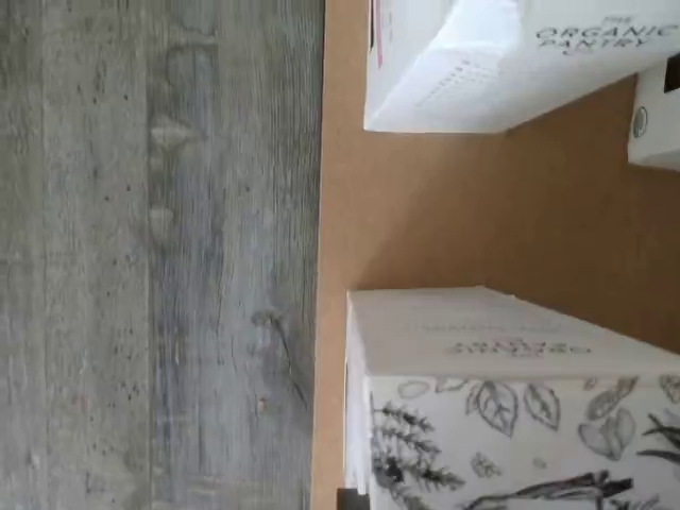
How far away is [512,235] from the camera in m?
0.304

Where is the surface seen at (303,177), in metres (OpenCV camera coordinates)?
(-0.026, -0.051, 0.366)

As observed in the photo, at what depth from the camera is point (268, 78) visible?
360 millimetres

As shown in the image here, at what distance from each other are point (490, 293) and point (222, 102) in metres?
0.187

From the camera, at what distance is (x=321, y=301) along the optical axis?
11.90 inches

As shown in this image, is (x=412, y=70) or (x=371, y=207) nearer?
(x=412, y=70)

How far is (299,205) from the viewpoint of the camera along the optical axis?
367 millimetres

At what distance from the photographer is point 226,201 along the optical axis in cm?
36.2

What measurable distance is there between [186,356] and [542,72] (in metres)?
0.262

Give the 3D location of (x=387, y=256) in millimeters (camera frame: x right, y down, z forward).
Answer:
(18, -5, 302)

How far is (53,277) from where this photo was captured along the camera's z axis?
0.354m

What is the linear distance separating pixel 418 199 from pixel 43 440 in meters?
0.248

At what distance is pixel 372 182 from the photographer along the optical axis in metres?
0.299

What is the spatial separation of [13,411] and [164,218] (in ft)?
0.444

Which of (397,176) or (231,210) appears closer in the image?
(397,176)

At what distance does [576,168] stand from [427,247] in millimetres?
79

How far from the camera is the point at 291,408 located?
37.4 centimetres

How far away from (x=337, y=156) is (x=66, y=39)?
0.169 meters

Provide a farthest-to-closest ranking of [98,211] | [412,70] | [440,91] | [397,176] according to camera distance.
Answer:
[98,211] > [397,176] > [440,91] > [412,70]

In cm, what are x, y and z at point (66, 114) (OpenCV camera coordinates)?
(-15.3, -8.2, 34.9)

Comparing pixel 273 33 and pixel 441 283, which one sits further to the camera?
pixel 273 33

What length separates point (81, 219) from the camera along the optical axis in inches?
13.92

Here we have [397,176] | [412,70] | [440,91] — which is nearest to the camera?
[412,70]
